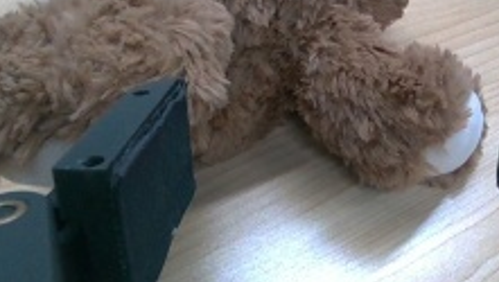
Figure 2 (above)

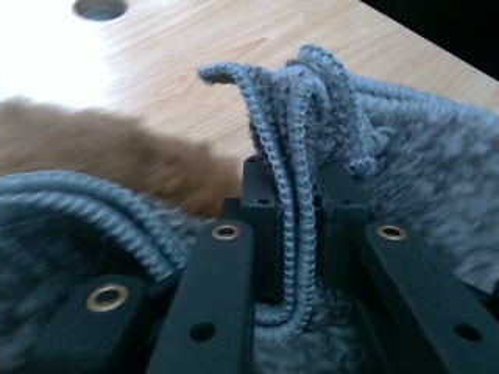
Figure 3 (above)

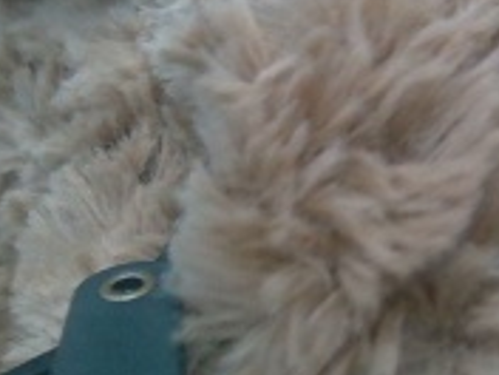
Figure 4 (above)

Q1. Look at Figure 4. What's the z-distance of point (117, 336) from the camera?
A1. Around 6.9 centimeters.

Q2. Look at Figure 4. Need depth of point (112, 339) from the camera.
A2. Around 6.9 centimeters.

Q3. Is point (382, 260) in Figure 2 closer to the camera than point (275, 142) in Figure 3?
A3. No.

